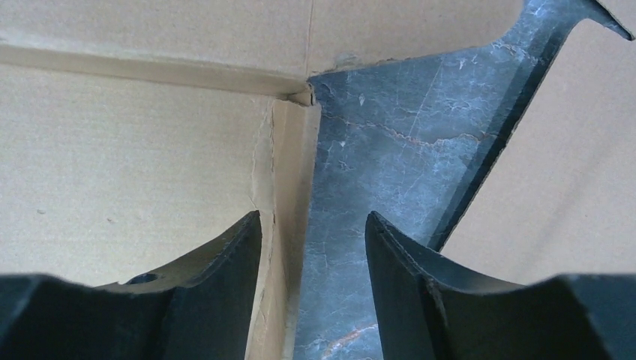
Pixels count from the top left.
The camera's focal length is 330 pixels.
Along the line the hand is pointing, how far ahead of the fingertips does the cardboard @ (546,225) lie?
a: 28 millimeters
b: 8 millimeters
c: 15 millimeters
a
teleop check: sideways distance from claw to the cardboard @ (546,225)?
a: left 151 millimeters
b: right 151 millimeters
b
